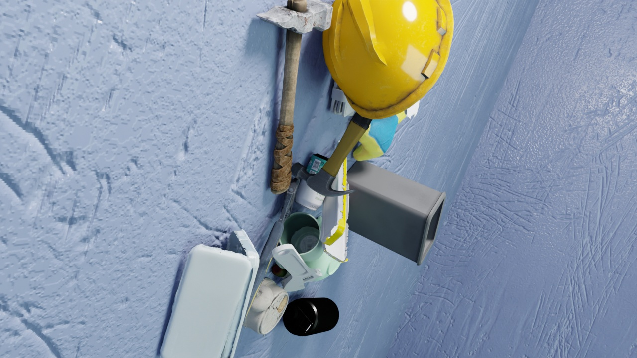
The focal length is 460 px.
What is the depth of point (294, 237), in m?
0.850
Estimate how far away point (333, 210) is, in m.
0.853
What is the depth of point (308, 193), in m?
0.836
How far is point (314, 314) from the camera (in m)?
1.060
